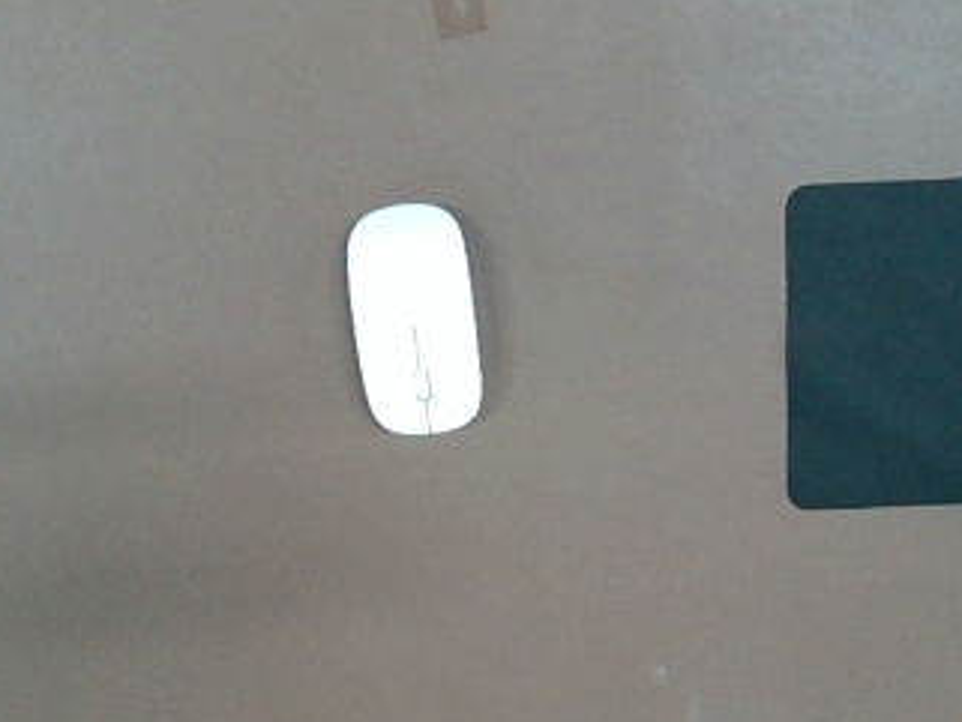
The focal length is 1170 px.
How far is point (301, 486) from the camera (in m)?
0.589
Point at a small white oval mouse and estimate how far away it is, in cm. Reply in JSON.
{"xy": [415, 316], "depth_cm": 55.9}
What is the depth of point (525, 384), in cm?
57.8
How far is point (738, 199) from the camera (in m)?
0.560
